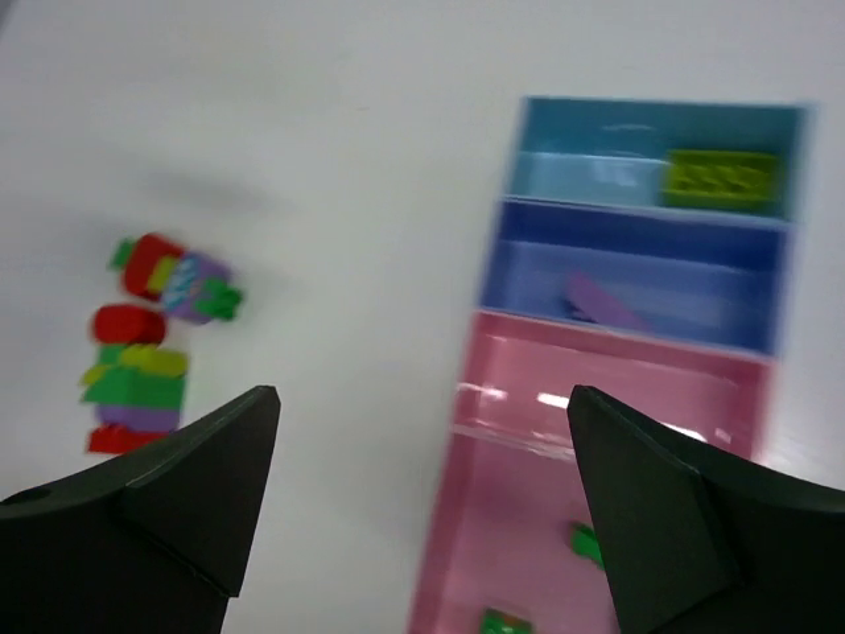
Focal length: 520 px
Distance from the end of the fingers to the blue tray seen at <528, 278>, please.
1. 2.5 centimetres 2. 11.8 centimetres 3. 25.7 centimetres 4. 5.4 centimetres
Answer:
3
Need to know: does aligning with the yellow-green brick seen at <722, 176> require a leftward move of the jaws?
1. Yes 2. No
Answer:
2
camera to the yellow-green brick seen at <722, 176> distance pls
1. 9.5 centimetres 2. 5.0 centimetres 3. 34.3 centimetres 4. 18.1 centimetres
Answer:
3
